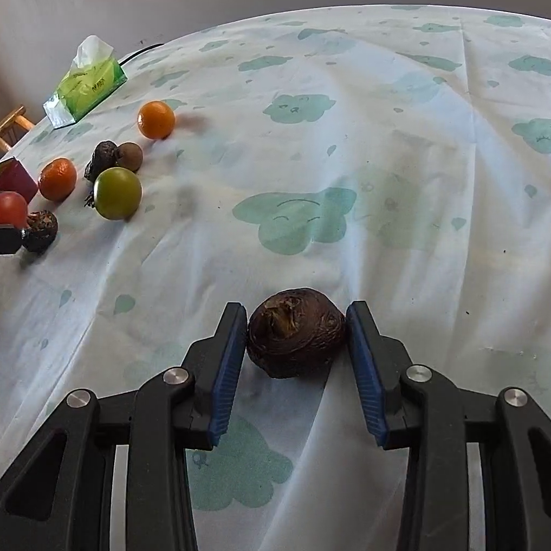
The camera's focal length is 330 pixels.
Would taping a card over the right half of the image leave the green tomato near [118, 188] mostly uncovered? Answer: Yes.
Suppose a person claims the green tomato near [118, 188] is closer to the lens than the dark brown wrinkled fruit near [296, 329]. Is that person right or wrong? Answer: Wrong.
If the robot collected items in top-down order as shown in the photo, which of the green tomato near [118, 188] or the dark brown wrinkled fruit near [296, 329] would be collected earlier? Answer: The green tomato.
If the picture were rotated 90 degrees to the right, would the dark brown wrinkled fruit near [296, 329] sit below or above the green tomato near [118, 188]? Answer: Below.
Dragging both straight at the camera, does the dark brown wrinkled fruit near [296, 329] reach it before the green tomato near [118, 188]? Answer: Yes.
